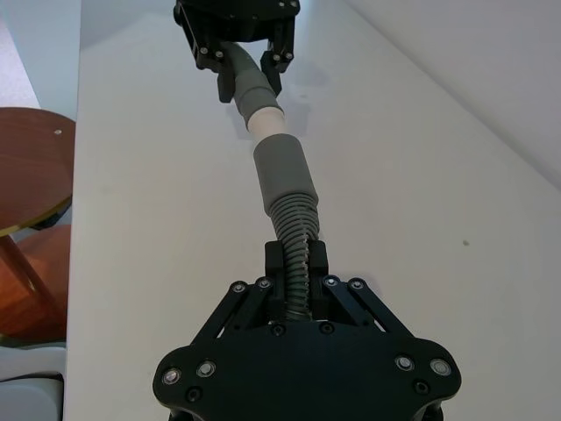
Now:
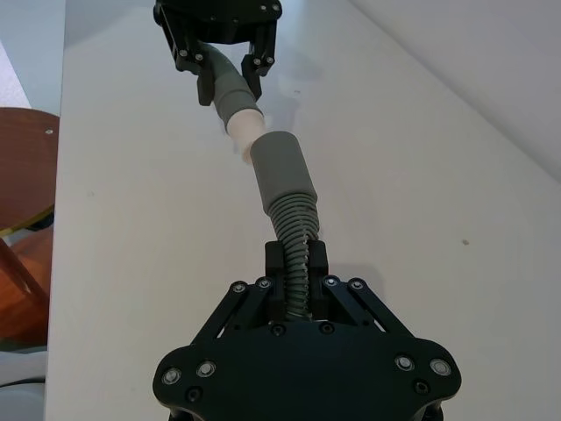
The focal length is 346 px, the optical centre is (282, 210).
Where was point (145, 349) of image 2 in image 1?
[162, 338]
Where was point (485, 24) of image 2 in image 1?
[489, 36]
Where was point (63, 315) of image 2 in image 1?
[83, 304]
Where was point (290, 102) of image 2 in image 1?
[299, 106]
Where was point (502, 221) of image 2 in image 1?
[505, 225]
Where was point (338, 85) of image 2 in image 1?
[346, 91]
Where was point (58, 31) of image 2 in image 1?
[69, 33]
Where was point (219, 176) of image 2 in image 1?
[231, 176]
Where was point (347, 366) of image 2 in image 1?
on the gripper
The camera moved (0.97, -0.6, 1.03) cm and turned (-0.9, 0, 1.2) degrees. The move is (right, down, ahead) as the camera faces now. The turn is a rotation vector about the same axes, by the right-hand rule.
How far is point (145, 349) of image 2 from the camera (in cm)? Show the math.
Match in image 1: (162, 338)
Lens distortion: small
Without the rotation = (162, 338) rotated by (0.9, 0, -1.2) degrees = (165, 334)
Disparity in x = 165 - 145 = 20 px
Pixels from centre = 165 - 282 = -117 px
Depth = (focal length × move right - pixels from centre × move ahead) / disparity = (346 × 0.97 - (-117) × 1.03) / 20 = (335.62 - (-120.51)) / 20 = 456.13 / 20 = 22.8 cm
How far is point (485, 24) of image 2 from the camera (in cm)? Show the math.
Match in image 1: (489, 36)
Lens distortion: small
Without the rotation = (489, 36) rotated by (0.9, 0, -1.2) degrees = (487, 25)
Disparity in x = 487 - 485 = 2 px, too small to triangulate
Depth by eye ≈ 43.2 cm
